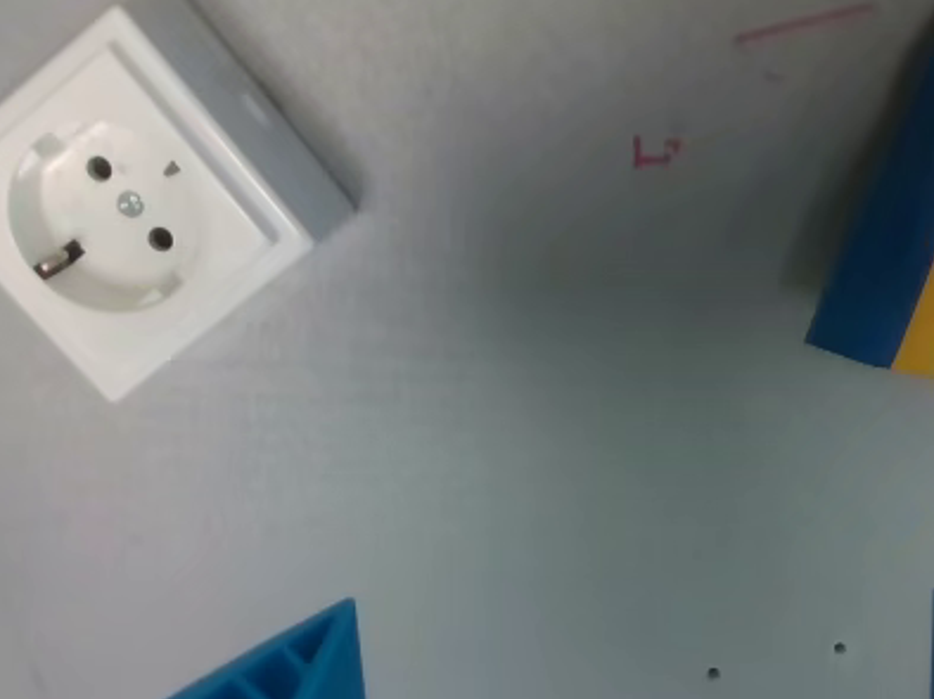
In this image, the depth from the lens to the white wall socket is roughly 315 millimeters.
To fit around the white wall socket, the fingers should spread 72 millimeters.
